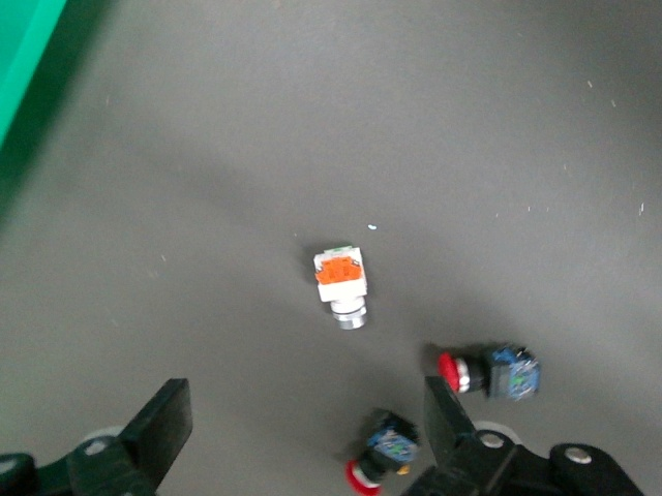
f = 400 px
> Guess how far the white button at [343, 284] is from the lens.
31.5 cm
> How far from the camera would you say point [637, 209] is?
30.8 cm
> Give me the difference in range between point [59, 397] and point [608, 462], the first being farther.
31.4 cm
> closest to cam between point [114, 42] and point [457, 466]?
point [457, 466]
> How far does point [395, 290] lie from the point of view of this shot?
34.5 cm
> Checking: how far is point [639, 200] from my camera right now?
30.6 cm
